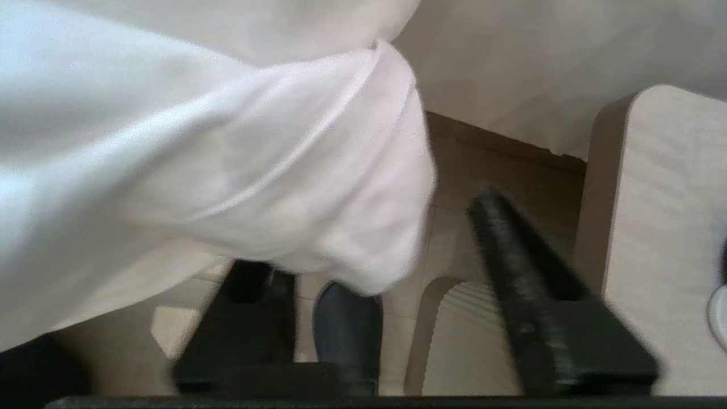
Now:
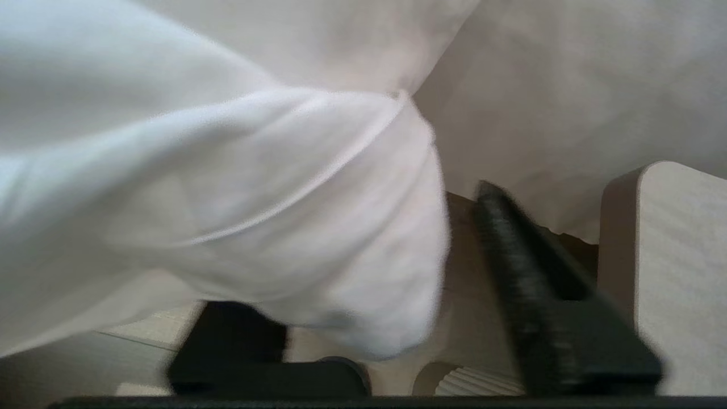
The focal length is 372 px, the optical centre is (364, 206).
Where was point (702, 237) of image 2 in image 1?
[687, 161]
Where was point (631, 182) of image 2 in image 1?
[621, 111]
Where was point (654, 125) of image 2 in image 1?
[655, 45]
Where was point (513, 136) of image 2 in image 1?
[509, 62]
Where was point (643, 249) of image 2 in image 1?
[626, 176]
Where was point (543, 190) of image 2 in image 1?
[541, 114]
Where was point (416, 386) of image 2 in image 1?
[422, 299]
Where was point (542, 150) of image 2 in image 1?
[539, 75]
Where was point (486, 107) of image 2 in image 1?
[481, 32]
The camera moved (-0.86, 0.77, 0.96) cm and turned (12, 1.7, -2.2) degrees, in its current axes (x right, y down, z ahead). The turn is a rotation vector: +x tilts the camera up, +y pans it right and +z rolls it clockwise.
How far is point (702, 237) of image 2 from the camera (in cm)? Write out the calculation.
Match in image 1: (687, 161)
Lens distortion: small
With the camera's turn undone = (687, 161) rotated by (-12, -1.7, 2.2) degrees = (668, 251)
Disparity in x = 668 - 702 = -34 px
Pixels from centre = 668 - 364 = 304 px
Depth = (focal length * move right - pixels from centre * move ahead) / disparity = (372 * (-0.86) - 304 * 0.96) / (-34) = (-319.92 - 291.84) / (-34) = -611.76 / (-34) = 18.0 cm
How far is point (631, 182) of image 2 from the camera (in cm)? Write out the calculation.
Match in image 1: (621, 111)
Lens distortion: small
With the camera's turn undone = (621, 111) rotated by (-12, -1.7, 2.2) degrees = (600, 201)
Disparity in x = 600 - 631 = -31 px
Pixels from centre = 600 - 364 = 236 px
Depth = (focal length * move right - pixels from centre * move ahead) / disparity = (372 * (-0.86) - 236 * 0.96) / (-31) = (-319.92 - 226.56) / (-31) = -546.48 / (-31) = 17.6 cm
